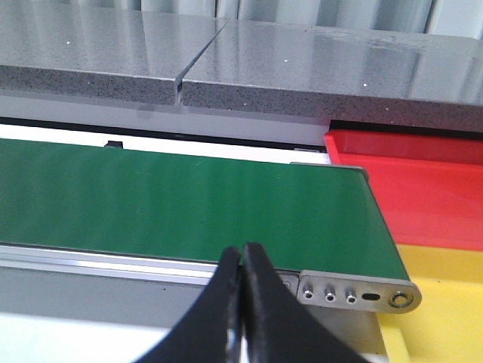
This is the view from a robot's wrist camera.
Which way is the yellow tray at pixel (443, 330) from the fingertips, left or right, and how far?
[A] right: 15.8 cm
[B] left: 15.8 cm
[A]
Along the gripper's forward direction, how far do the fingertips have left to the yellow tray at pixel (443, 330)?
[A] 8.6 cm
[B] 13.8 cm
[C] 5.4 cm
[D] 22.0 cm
[B]
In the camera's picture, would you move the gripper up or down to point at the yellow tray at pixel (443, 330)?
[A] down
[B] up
[A]
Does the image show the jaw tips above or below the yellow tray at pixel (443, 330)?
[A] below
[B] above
[B]
